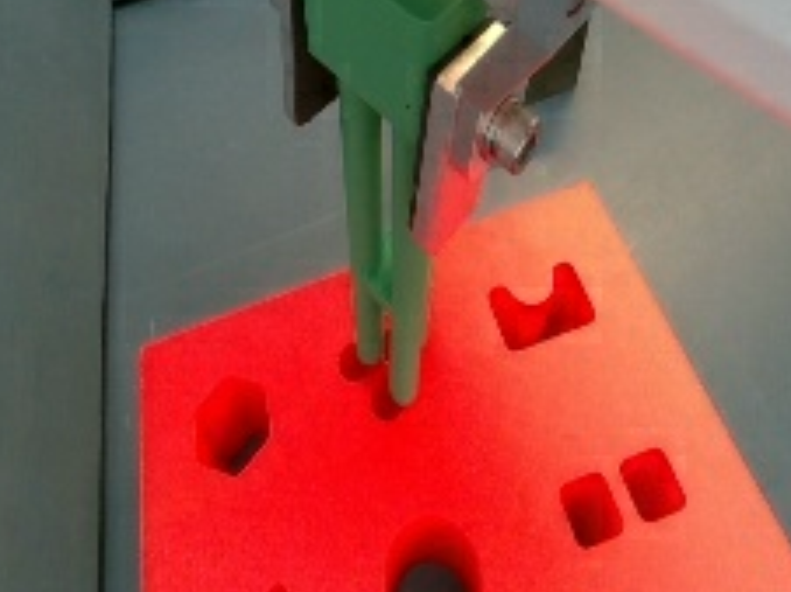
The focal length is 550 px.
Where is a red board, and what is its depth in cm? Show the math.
Location: (610, 537)
Edge pixels: (145, 446), (733, 446)
Size in pixels = 733 - 145 = 588 px
True size ≈ 23.7 cm
Depth = focal length × true size / size in pixels = 550 × 23.7 / 588 = 22.2 cm
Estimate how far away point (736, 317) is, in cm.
28.4
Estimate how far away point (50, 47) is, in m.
0.404
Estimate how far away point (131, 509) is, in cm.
27.8
